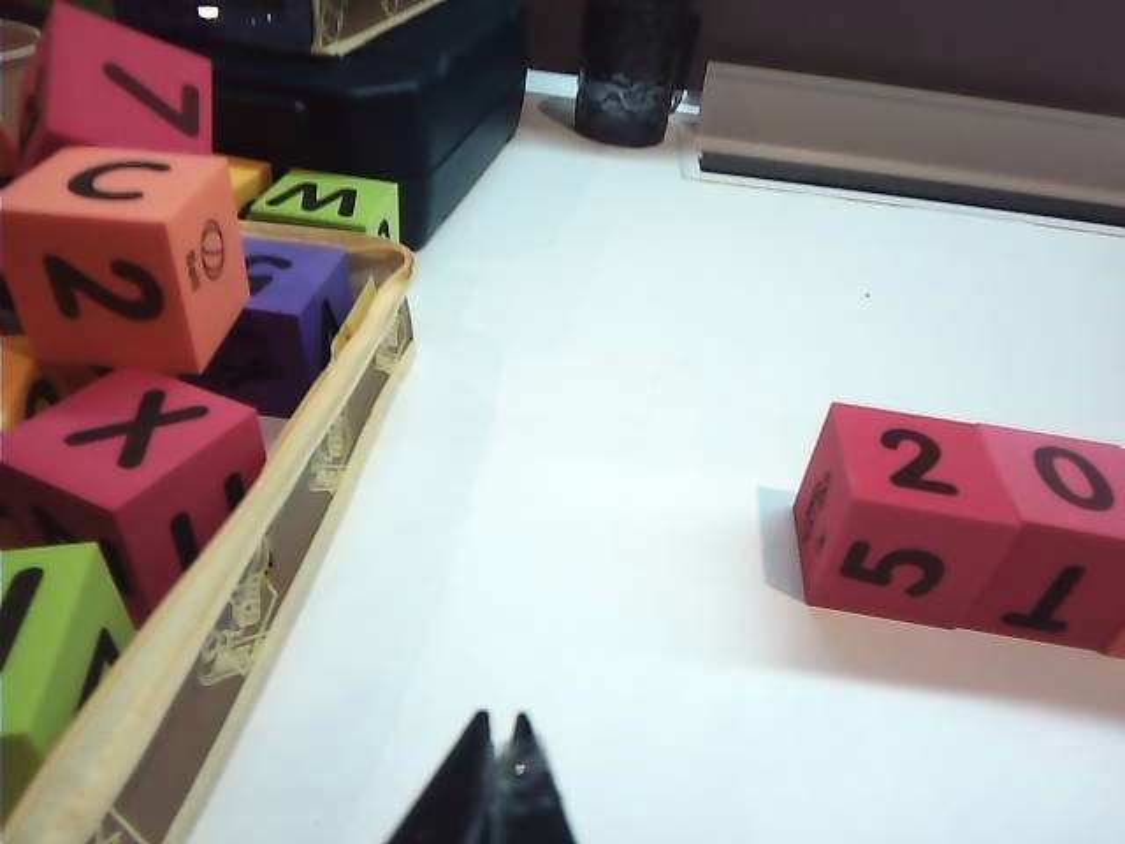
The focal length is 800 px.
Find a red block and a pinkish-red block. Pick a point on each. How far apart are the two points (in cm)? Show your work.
Red block: at (1057, 589), depth ≈ 25.5 cm
Pinkish-red block: at (904, 514), depth ≈ 24.2 cm
Offset across the image ≈ 5.9 cm
Depth offset = 25.5 − 24.2 = 1.3 cm
Total distance = √(offset across the image² + depth offset²) = √(5.9² + 1.3²) = 6.0 cm
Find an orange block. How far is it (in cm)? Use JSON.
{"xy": [118, 238], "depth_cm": 22.1}
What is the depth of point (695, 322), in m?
0.417
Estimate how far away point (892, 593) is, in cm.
26.4
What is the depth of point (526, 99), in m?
0.689
